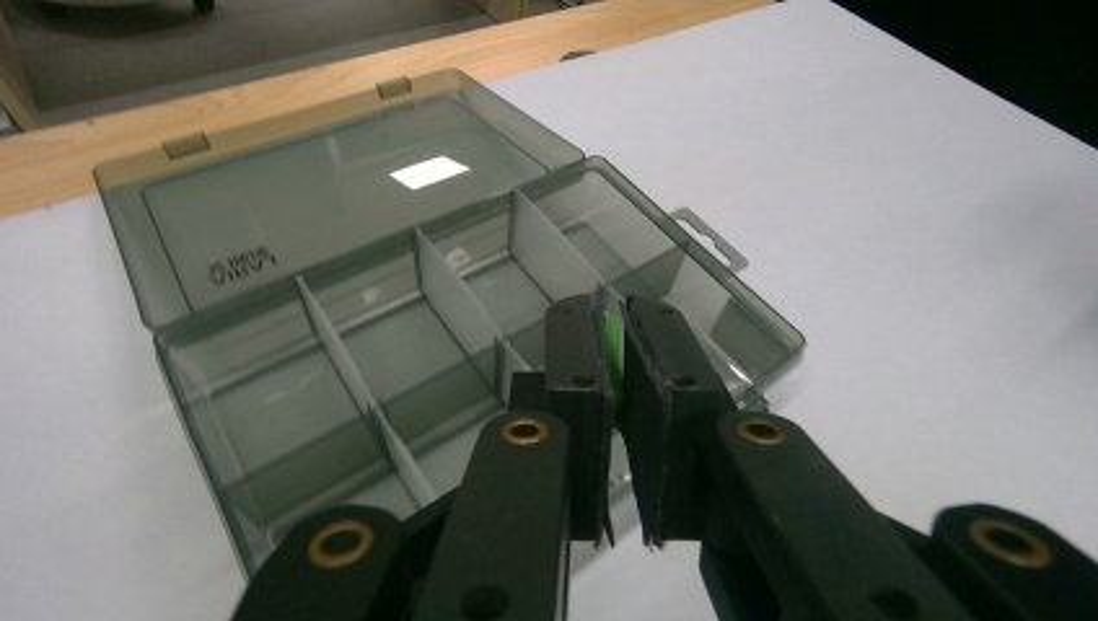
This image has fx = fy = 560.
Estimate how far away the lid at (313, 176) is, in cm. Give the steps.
Real size ≈ 20.2 cm
Edge pixels: (122, 248), (510, 103)
Size in the image = sqrt((510 - 122)^2 + (248 - 103)^2) = 414 px
Distance from the camera = focal length * real size / size in the image = 560 * 20.2 / 414 = 27.3 cm
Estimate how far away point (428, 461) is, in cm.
21.0
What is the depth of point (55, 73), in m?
1.311
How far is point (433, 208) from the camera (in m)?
0.284
